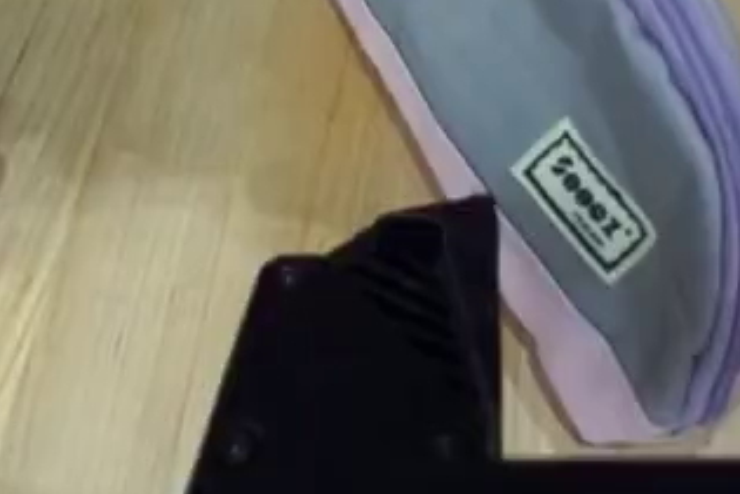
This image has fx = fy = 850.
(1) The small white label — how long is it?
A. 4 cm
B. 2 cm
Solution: A
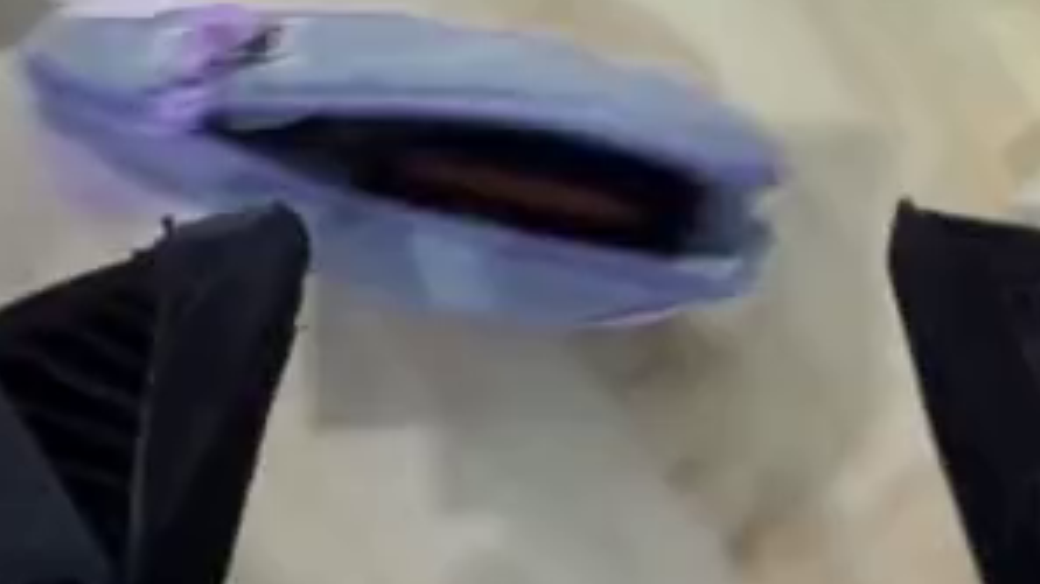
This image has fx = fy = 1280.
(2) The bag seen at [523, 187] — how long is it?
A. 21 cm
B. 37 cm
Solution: A
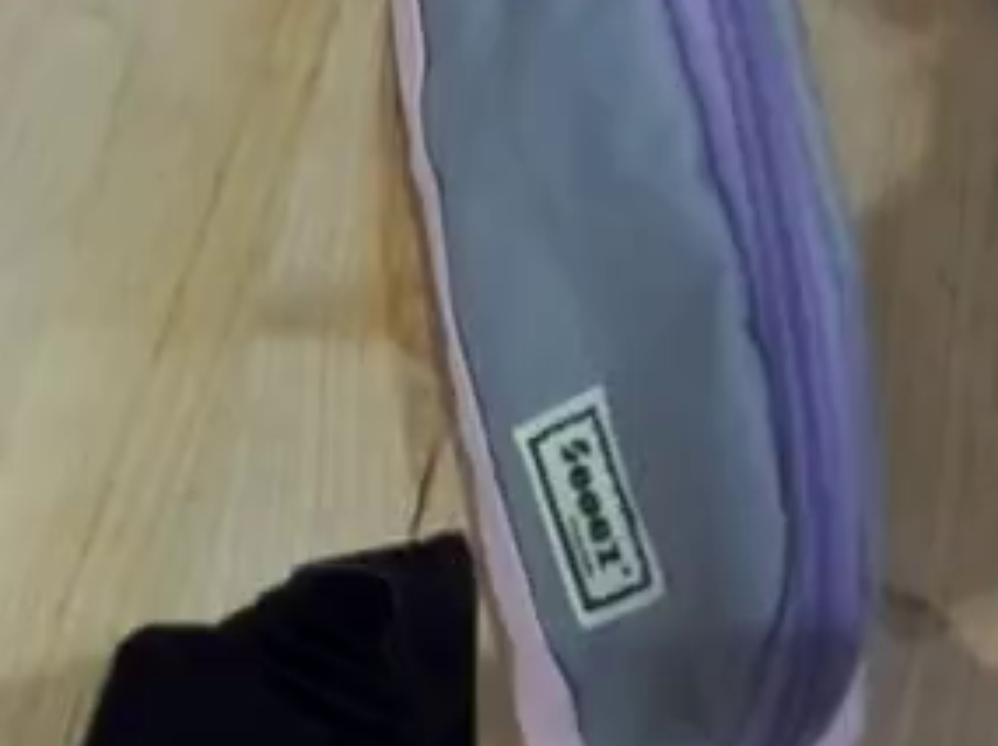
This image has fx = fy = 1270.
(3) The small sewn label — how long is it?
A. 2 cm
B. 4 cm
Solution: B
